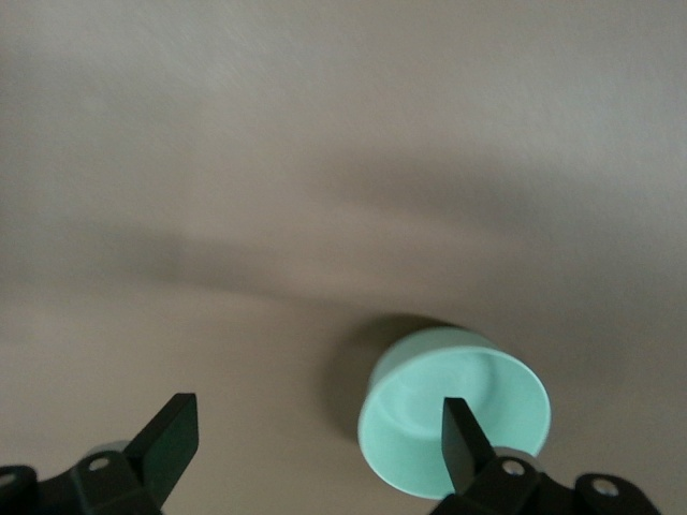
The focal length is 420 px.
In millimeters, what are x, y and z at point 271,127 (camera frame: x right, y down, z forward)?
(-43, -77, 235)

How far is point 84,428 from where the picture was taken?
304 millimetres

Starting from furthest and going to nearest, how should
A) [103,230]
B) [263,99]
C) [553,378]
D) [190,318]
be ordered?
[553,378]
[190,318]
[103,230]
[263,99]

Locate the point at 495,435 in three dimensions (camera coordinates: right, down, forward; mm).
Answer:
(106, 124, 295)

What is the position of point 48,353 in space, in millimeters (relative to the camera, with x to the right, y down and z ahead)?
(-204, 63, 282)

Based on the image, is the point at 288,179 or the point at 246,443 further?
the point at 246,443

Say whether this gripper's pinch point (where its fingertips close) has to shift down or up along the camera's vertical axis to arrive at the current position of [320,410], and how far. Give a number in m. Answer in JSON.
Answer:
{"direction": "down", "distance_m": 0.047}

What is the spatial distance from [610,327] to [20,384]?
41.5 cm

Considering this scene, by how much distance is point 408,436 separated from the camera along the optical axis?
309 mm

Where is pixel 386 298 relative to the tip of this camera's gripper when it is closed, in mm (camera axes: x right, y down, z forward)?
(37, -38, 111)

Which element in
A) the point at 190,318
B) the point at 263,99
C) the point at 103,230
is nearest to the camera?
the point at 263,99

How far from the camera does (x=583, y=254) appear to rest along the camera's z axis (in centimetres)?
26.8

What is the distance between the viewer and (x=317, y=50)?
223 mm

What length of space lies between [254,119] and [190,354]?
0.163 metres

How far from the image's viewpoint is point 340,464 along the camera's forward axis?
32.3cm

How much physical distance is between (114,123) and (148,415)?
20.3cm

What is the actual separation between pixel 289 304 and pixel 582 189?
0.197 metres

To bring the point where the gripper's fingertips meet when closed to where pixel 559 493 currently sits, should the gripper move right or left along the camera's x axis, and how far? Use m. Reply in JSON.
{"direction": "right", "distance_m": 0.063}

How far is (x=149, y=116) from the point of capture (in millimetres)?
231

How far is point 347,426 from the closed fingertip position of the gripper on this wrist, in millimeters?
159

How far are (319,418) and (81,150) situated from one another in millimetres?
234

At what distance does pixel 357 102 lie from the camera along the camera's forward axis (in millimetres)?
232

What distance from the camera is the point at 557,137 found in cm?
24.2

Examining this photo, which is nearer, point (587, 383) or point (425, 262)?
point (425, 262)

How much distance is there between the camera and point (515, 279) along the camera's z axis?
27.3 cm

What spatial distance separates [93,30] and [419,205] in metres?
0.200
